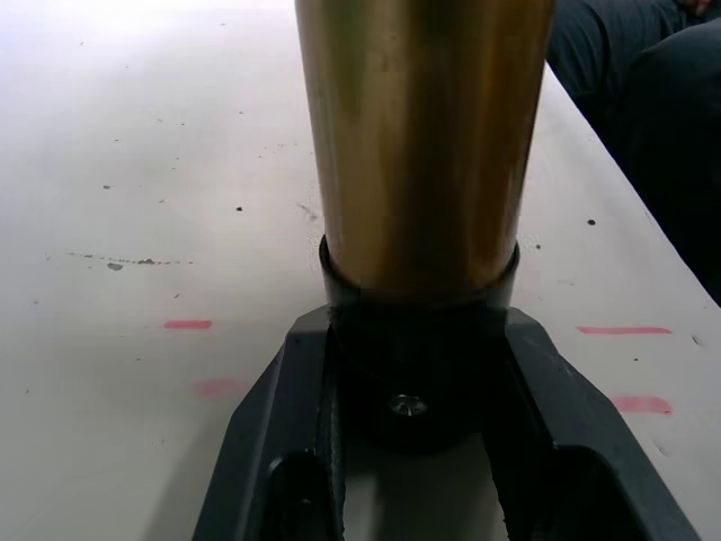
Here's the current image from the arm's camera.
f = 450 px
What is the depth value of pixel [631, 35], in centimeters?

77.0 cm

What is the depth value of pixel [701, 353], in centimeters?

10.2 cm

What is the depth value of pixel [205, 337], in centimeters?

10.4 cm

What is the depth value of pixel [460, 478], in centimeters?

8.2 cm

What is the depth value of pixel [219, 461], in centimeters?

6.0 cm

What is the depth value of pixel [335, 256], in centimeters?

6.5 cm

